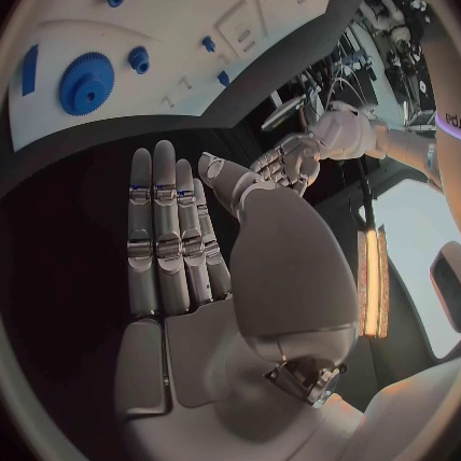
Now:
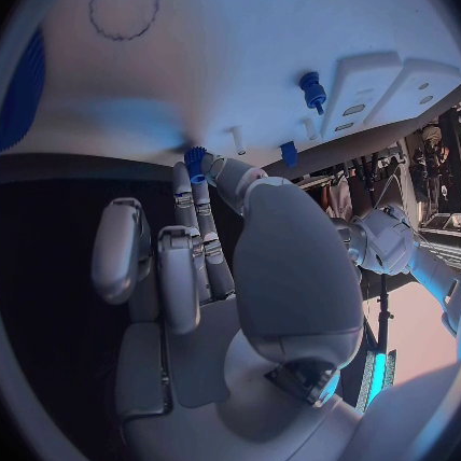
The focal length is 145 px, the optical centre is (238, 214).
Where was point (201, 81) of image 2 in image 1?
[162, 65]
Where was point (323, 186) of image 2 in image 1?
[298, 109]
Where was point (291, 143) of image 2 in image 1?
[223, 72]
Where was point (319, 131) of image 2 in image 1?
[237, 57]
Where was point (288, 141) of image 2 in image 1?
[220, 73]
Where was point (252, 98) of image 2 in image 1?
[185, 61]
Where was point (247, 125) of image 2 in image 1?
[188, 73]
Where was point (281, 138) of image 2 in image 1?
[213, 72]
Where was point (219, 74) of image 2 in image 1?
[168, 60]
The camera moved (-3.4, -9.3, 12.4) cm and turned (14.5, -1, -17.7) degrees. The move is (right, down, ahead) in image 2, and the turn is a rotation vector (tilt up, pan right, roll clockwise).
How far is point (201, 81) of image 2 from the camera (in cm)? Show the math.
Match in image 1: (162, 65)
Lens distortion: too large to triangulate
Depth by eye ≈ 6.1 cm
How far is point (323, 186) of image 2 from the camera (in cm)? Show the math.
Match in image 1: (298, 109)
Lens distortion: too large to triangulate
Depth by eye ≈ 150.1 cm
